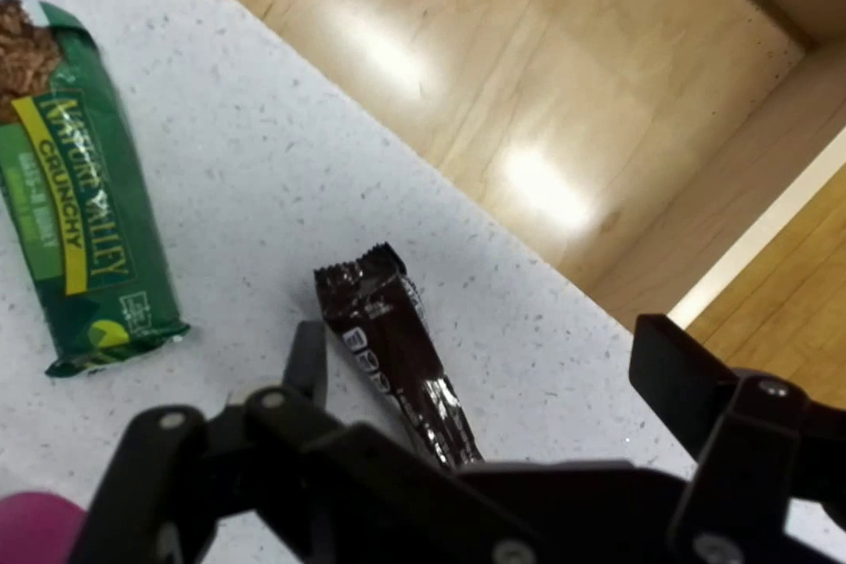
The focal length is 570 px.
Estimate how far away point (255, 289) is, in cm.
21.8
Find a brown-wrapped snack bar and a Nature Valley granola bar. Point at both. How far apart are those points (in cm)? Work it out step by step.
Brown-wrapped snack bar: pixel (400, 349), depth ~ 19.2 cm
Nature Valley granola bar: pixel (77, 196), depth ~ 18.9 cm
Offset in the image plane ~ 11.8 cm
Depth offset = 19.2 - 18.9 = 0.3 cm
Distance = sqrt(offset in the image plane**2 + depth offset**2) = sqrt(11.8**2 + 0.3**2) = 11.8 cm
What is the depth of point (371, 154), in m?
0.209
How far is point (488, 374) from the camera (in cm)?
22.2
